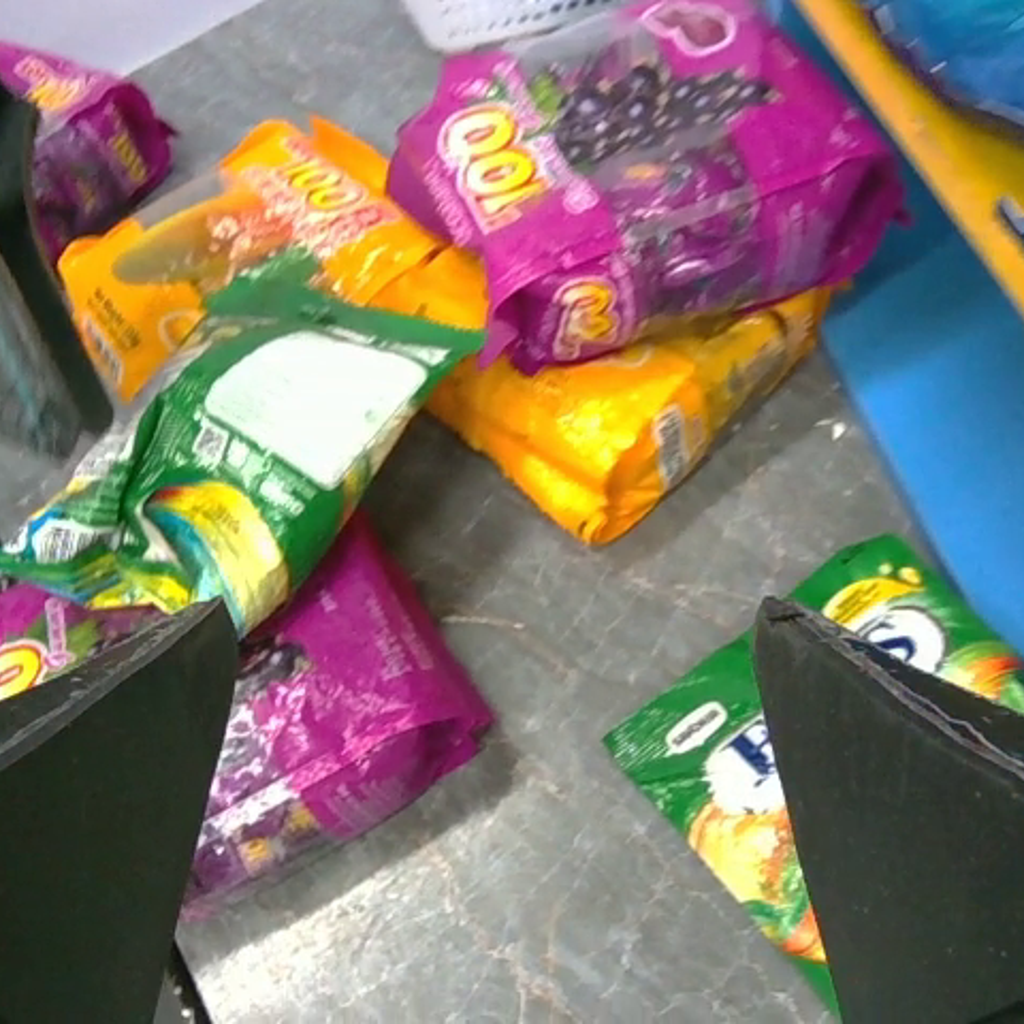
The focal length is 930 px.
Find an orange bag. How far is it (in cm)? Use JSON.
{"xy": [596, 432], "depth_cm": 34.2}
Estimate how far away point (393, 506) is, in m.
0.410
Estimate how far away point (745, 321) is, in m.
0.364
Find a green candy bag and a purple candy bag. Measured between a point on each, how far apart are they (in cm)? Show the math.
Green candy bag: pixel (201, 510), depth ≈ 30.7 cm
Purple candy bag: pixel (641, 154), depth ≈ 32.2 cm
Difference across the image ≈ 19.4 cm
Depth difference = 32.2 − 30.7 = 1.5 cm
Straight-line distance = √(difference across the image² + depth difference²) = √(19.4² + 1.5²) = 19.5 cm
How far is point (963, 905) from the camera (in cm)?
8.2
